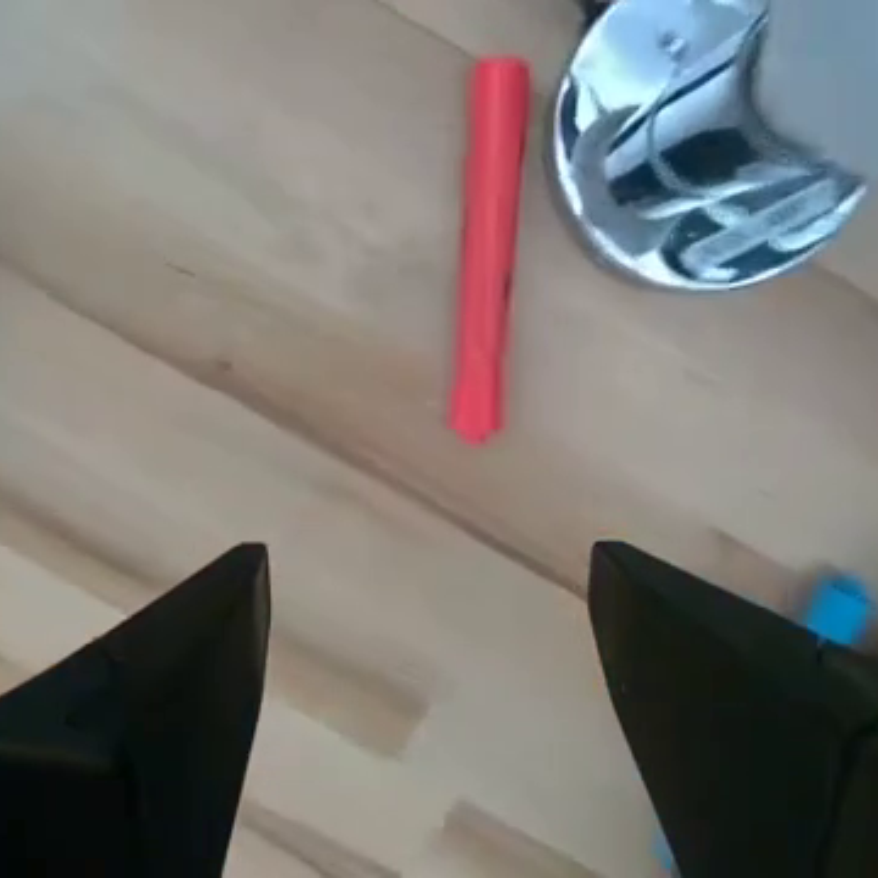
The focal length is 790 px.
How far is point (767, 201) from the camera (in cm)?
24.1
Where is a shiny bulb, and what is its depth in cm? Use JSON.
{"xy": [725, 135], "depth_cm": 22.8}
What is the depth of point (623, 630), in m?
0.096
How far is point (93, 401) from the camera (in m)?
0.289
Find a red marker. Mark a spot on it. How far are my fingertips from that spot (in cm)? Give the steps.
Where the fingertips would meet: at (438, 584), depth ≈ 11.0 cm
Red marker: at (488, 249), depth ≈ 25.4 cm
Ahead = object depth - fingertip depth = 25.4 - 11.0 = 14.4 cm
Right of the fingertips ≈ 3.0 cm
Down from the fingertips ≈ -8.2 cm
Straight-line distance = √(ahead² + right² + down²) = √(14.4² + 3.0² + (-8.2)²) = 16.8 cm
